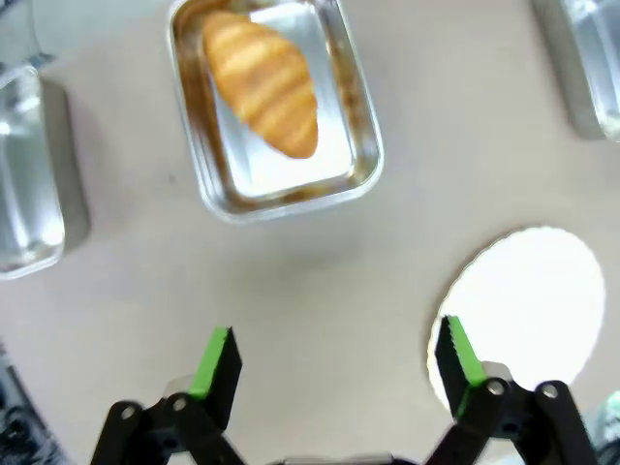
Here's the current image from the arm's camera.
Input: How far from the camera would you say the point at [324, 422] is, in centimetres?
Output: 32.9 cm
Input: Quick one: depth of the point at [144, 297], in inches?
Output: 12.0 in
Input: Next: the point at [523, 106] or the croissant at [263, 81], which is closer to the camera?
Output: The croissant at [263, 81]
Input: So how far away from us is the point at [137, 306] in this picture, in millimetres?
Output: 308 mm
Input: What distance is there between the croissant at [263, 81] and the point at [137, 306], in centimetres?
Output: 23.5 cm
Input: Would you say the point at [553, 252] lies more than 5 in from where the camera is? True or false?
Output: True
